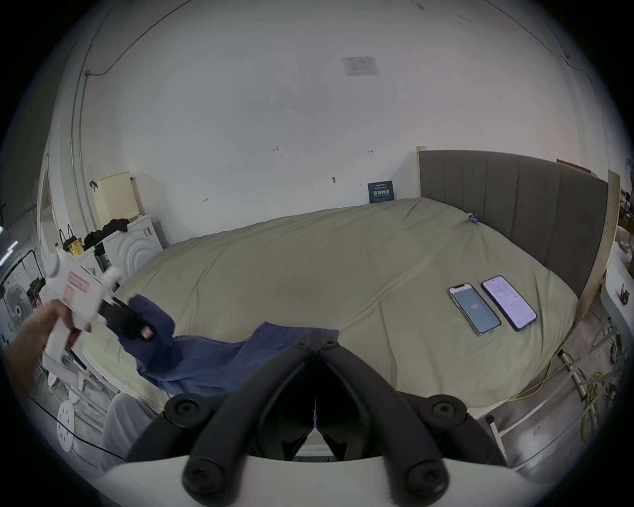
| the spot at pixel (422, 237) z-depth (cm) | 57.7 |
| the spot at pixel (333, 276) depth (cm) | 51.2 |
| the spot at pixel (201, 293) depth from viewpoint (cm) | 55.0 |
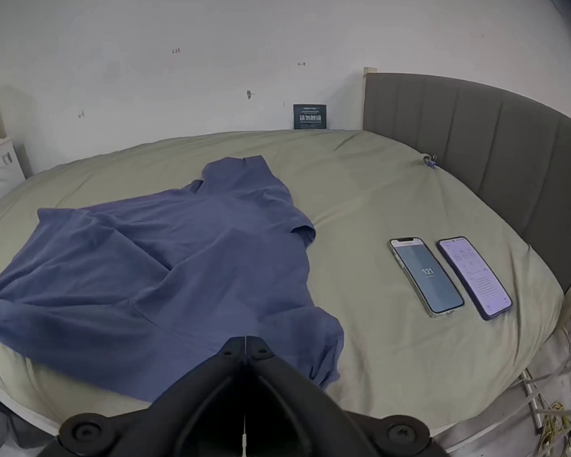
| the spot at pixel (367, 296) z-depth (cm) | 26.7 |
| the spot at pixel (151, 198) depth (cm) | 44.2 |
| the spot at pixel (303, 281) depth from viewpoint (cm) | 26.9 |
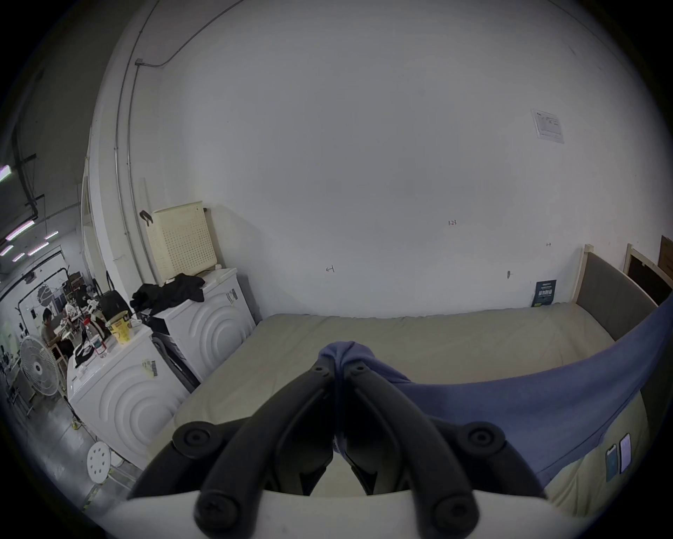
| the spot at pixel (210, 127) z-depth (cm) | 93.8 |
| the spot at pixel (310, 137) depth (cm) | 83.9 |
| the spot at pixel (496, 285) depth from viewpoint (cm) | 83.5 |
